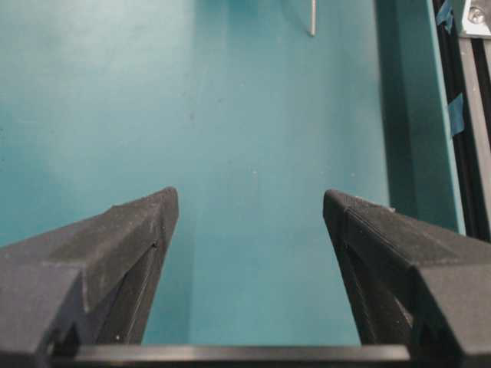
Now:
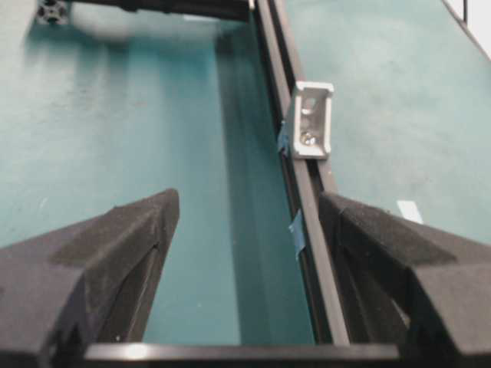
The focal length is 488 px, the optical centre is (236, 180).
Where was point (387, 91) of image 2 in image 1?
out of view
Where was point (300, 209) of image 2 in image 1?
[462, 93]
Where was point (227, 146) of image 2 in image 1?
[378, 14]
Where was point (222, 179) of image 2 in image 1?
[373, 50]
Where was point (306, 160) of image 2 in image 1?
[471, 39]
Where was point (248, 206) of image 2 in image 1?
[399, 81]
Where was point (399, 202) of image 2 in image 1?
out of view
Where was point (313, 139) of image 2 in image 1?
[481, 16]
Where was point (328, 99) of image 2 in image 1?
out of view
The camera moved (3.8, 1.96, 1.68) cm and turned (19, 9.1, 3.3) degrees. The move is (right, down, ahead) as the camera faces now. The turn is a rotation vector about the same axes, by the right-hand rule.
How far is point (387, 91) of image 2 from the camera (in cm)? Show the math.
In image 1: out of view, so can't triangulate
Depth by eye ≈ 35.8 cm
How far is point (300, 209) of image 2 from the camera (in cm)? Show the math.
In image 1: (462, 93)
Lens distortion: small
Corrected for the turn = (462, 93) rotated by (-19, -9.1, -3.3) degrees = (372, 247)
Parallax in x = 372 - 300 = 72 px
Pixels from centre = 372 - 236 = 136 px
Depth = (focal length · move right - pixels from centre · move ahead) / parallax = (488 · 3.8 - 136 · 1.68) / 72 = (1854.4 - 228.48) / 72 = 1625.92 / 72 = 22.6 cm
